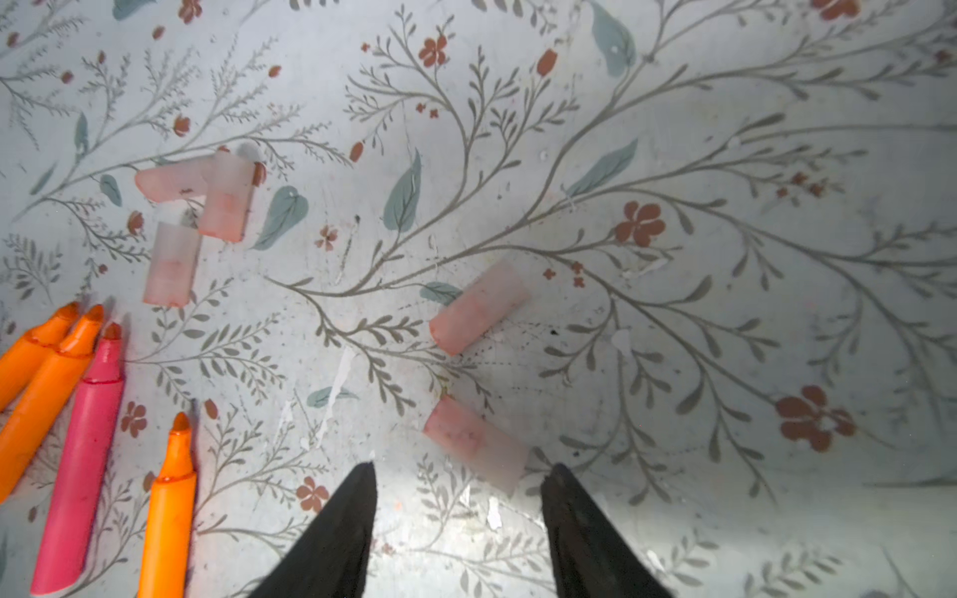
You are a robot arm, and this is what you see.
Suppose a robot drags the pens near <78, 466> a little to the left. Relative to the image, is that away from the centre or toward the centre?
Away from the centre
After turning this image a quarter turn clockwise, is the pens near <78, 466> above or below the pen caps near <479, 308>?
Above
